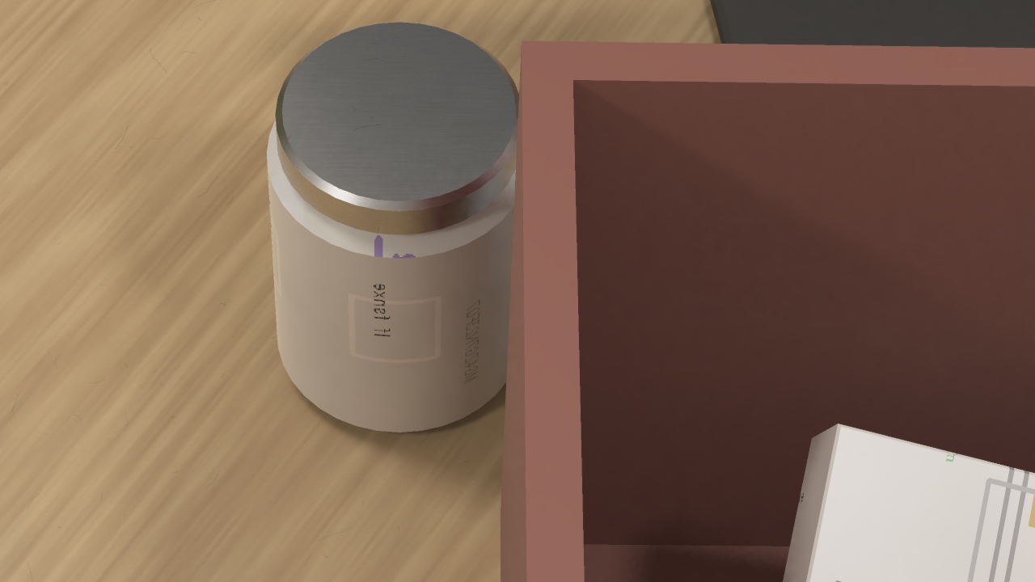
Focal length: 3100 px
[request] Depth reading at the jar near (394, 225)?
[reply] 35.0 inches
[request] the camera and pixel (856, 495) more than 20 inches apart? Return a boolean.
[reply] true
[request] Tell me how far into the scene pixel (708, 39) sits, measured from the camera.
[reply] 42.4 inches
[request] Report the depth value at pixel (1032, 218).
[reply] 32.3 inches
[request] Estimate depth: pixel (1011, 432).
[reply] 35.5 inches
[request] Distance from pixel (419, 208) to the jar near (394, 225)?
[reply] 0.4 inches
